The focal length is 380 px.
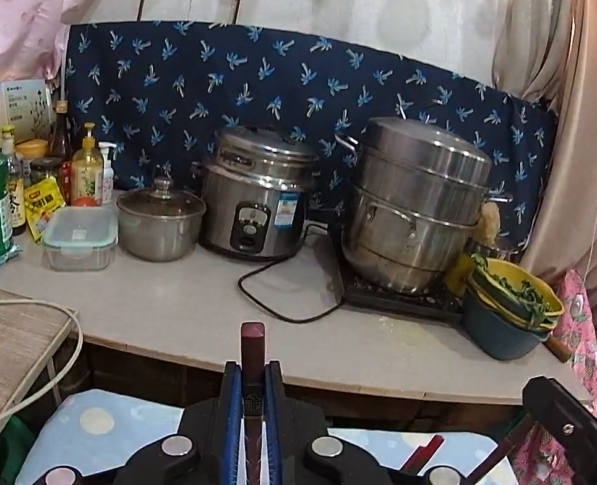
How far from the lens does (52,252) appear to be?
598 millimetres

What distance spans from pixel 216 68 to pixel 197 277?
1.819 ft

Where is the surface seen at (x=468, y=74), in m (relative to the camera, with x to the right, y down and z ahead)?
(0.547, -0.532, 1.035)

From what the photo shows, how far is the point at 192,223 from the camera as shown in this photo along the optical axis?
2.477ft

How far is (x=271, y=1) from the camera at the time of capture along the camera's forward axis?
93.0 cm

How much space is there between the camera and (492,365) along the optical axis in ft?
2.21

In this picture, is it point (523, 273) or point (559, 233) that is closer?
point (523, 273)

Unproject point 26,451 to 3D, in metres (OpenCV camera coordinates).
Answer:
(-0.488, 0.377, 0.482)

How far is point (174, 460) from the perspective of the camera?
0.219ft

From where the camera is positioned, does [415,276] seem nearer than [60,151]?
Yes

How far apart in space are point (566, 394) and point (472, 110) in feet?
3.30

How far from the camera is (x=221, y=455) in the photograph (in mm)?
74

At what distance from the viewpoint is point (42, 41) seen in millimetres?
713

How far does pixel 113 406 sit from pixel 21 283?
31.3 cm

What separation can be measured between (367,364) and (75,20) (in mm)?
1171

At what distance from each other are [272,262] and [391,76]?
0.58 meters

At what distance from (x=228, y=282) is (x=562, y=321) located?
35.39 inches

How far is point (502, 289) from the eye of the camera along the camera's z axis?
658mm

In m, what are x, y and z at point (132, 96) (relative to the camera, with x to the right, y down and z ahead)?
(-0.447, -0.415, 0.933)

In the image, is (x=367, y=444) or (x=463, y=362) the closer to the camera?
(x=367, y=444)

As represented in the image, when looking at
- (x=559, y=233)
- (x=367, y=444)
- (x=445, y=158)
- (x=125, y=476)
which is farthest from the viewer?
(x=559, y=233)

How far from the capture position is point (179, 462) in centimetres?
6.7

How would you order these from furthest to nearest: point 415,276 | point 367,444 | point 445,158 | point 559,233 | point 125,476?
1. point 559,233
2. point 415,276
3. point 445,158
4. point 367,444
5. point 125,476
